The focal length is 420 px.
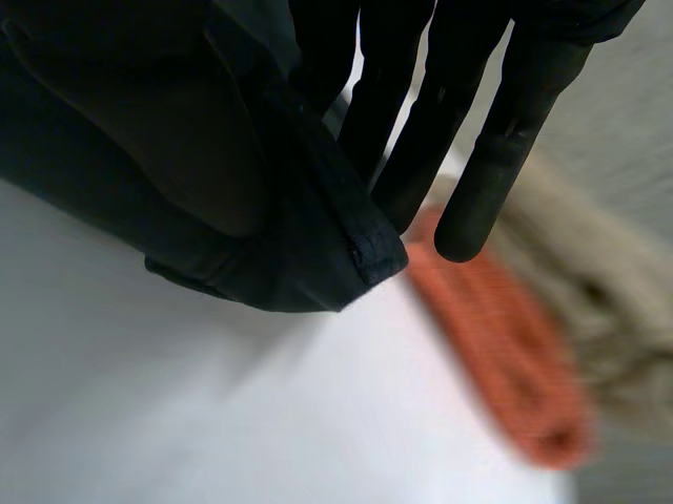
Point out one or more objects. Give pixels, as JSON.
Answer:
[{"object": "dark garment", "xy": [273, 230]}]

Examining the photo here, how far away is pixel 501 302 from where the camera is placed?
0.268 metres

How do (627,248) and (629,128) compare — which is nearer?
(627,248)

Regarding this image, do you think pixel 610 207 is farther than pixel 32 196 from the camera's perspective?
Yes

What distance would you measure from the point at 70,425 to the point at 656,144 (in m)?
0.687

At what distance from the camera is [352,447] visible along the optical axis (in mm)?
190

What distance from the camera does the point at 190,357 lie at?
152 mm

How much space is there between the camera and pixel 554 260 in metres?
0.242

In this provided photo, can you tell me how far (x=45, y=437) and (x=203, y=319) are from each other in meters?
0.064

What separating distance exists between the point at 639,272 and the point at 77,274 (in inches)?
10.70

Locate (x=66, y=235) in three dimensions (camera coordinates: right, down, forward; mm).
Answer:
(-90, -4, 140)

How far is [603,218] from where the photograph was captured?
0.755 ft

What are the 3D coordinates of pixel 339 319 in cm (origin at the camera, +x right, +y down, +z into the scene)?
(0.3, 3.9, 22.7)

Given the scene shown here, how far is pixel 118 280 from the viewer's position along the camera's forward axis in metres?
0.145

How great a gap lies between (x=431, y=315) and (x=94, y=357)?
22.6cm

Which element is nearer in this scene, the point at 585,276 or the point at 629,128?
the point at 585,276

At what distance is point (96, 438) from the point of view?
118 mm

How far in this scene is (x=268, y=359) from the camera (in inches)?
7.01
